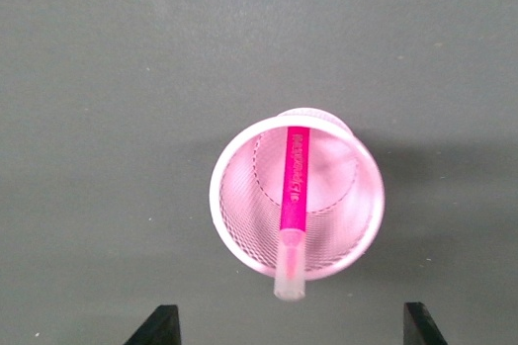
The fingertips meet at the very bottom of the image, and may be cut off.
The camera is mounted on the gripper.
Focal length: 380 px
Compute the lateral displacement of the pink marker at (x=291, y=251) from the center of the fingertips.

Left 0.4 cm.

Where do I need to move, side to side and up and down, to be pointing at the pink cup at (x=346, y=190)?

Right 3.2 cm; up 4.7 cm.

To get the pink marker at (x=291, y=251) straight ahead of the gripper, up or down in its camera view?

Up.

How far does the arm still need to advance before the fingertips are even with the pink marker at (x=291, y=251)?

4.2 cm.

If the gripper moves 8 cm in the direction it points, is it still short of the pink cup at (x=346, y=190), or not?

Yep.

